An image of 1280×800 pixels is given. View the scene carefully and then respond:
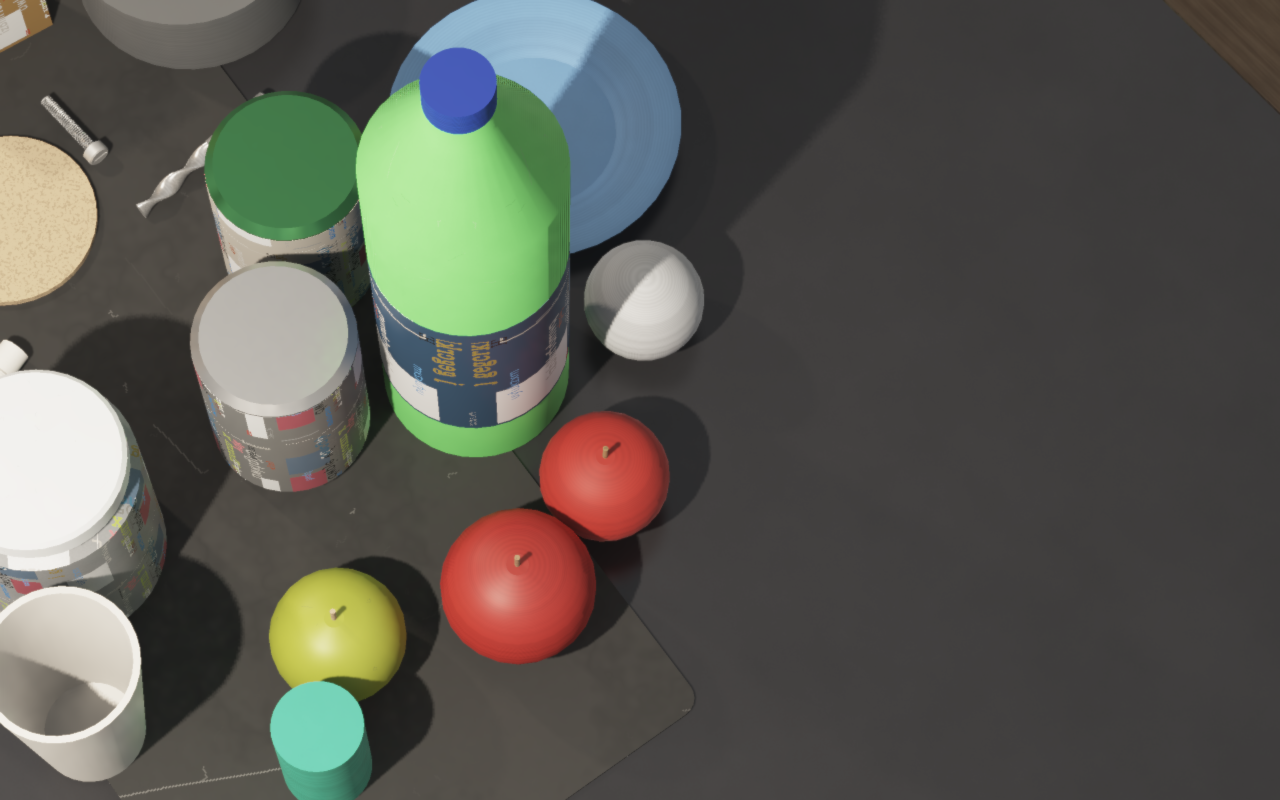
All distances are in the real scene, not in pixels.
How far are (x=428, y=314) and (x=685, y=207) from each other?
0.24 m

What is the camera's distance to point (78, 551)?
4.654ft

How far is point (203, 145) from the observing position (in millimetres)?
1600

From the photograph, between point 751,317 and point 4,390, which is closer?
point 4,390

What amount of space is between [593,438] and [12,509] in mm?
266

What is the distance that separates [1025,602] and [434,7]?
416 mm

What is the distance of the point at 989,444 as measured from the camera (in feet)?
5.14

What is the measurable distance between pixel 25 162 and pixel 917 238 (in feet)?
1.42

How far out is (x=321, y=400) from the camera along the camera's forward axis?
1.45 meters

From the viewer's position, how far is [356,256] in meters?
1.53

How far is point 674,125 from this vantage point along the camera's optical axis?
160.4 centimetres

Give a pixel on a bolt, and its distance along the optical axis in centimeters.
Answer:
(63, 118), 160.3 centimeters

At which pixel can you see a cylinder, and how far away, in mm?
[321, 742], 1435 mm

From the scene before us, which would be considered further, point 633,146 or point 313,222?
point 633,146

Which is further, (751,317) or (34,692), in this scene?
(751,317)

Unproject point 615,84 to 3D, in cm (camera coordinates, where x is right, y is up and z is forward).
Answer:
(-1.2, 15.5, 161.9)

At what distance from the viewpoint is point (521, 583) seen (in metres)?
1.47

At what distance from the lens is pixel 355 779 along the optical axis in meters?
1.47

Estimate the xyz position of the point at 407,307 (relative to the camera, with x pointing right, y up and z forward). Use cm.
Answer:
(-9.9, 3.9, 140.1)
